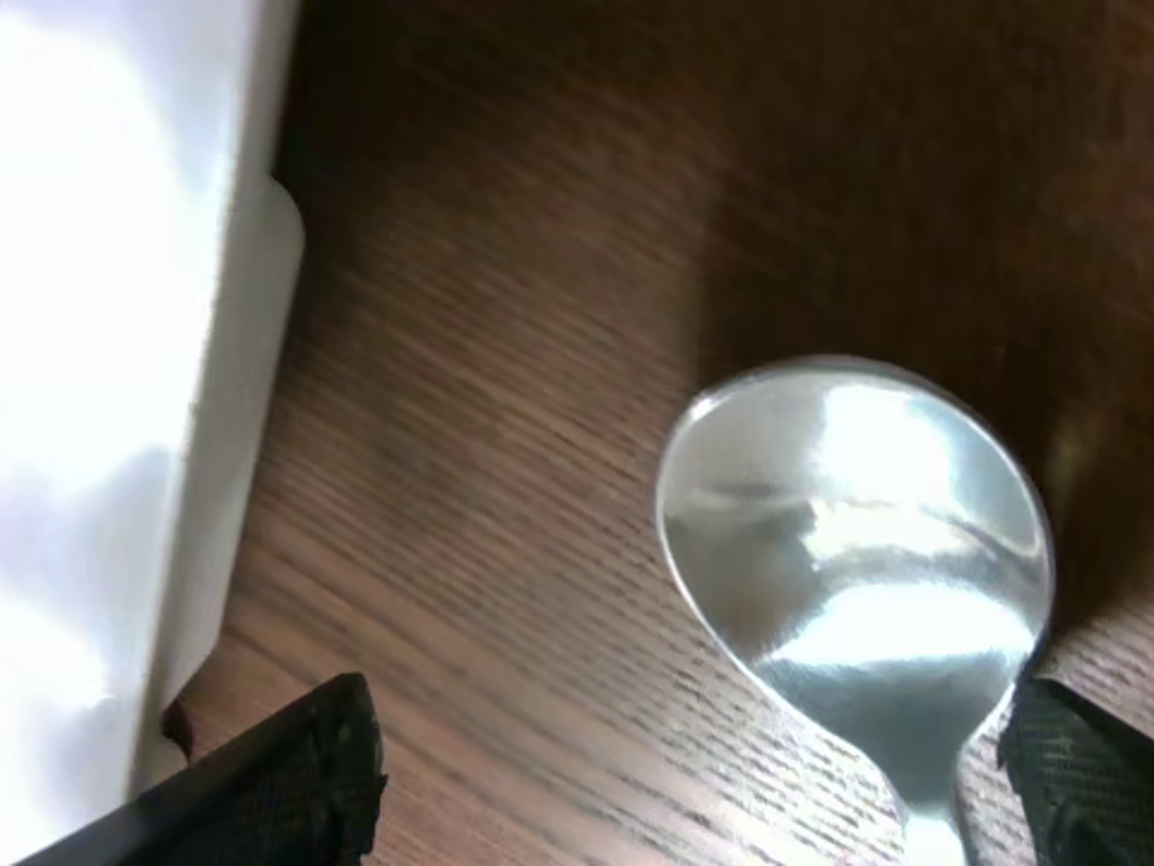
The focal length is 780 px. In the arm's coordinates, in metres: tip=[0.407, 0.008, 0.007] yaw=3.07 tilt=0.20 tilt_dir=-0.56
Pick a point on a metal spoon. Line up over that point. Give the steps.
Metal spoon: pixel (854, 532)
Spot straight below the gripper: (710, 642)
Offset right in the picture ≈ 0.018 m
Offset up in the picture ≈ 0.022 m
Picture right, in the arm's axes = (cos(yaw), sin(yaw)) = (cos(3.07), sin(3.07)) = (-0.997, 0.072)
Picture up, in the arm's axes = (-sin(yaw), cos(yaw)) = (-0.072, -0.997)
Move = offset right · picture right + offset up · picture up = 0.018 · (-0.997, 0.072) + 0.022 · (-0.072, -0.997) = (-0.020, -0.021) m
Target = tip + move = (0.407, 0.008) + (-0.020, -0.021) = (0.387, -0.013) m
Length of the move = √((-0.020)² + (-0.021)²) = 0.029 m
Lined up to begin with (within 0.02 m)? 0.029 ≥ 0.02, so no
